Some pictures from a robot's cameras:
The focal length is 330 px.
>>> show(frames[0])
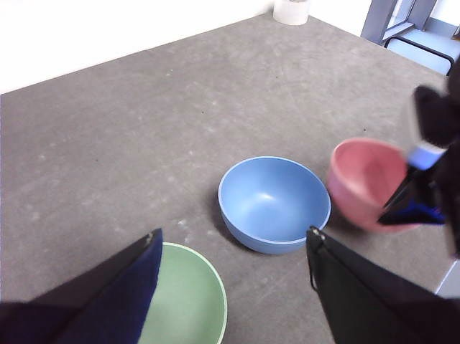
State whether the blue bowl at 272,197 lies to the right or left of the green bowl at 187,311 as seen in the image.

right

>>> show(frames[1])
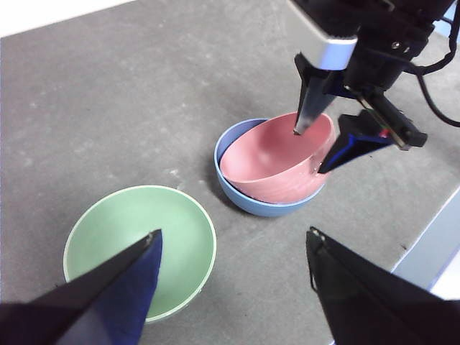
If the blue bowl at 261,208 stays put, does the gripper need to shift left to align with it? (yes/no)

No

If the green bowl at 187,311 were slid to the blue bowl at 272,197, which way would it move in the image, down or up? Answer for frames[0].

up

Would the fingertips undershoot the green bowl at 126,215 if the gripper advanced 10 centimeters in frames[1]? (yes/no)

Yes

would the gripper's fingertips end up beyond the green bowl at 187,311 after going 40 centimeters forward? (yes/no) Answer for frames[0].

Yes

